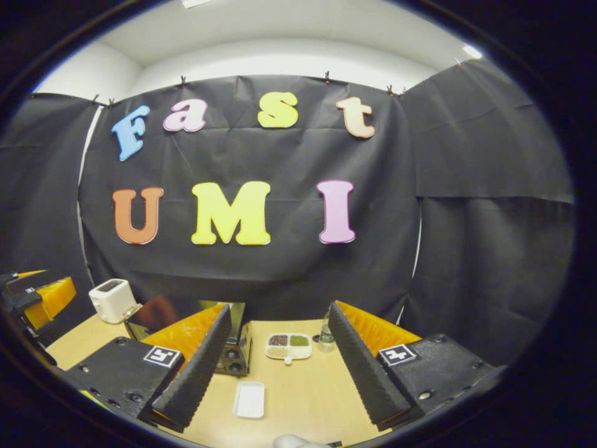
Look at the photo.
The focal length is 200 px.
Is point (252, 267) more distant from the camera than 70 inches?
No
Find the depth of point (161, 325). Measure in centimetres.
Roughly 38.3 centimetres
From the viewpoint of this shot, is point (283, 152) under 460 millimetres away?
No
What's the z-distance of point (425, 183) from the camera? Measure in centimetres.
Roughly 78.3 centimetres
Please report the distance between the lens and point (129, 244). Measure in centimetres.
Roughly 69.2 centimetres
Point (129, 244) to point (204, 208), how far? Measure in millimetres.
Roughly 445 millimetres
